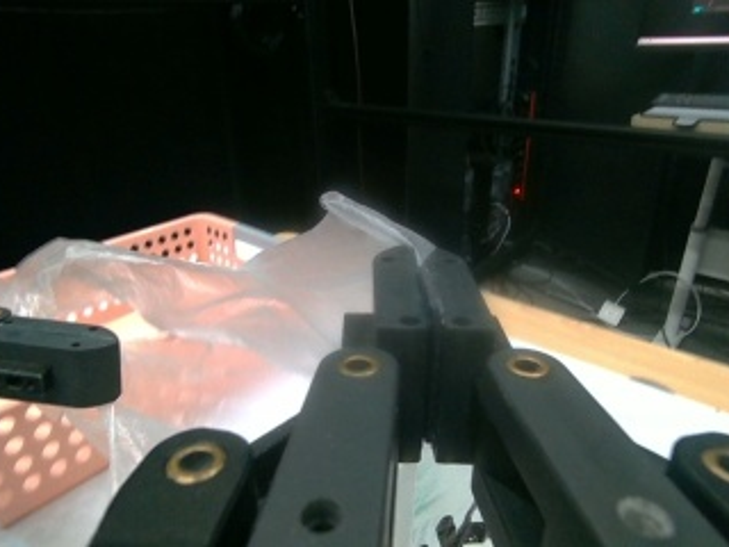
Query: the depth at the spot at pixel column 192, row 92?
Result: The depth is 129 cm.
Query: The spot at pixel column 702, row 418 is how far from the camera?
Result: 35 cm.
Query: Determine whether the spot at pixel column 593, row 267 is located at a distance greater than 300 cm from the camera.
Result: No
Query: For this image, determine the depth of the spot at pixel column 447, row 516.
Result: Maybe 28 cm.
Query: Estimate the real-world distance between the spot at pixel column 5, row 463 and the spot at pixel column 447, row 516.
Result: Close to 25 cm.
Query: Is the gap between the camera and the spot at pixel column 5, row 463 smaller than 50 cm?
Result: Yes
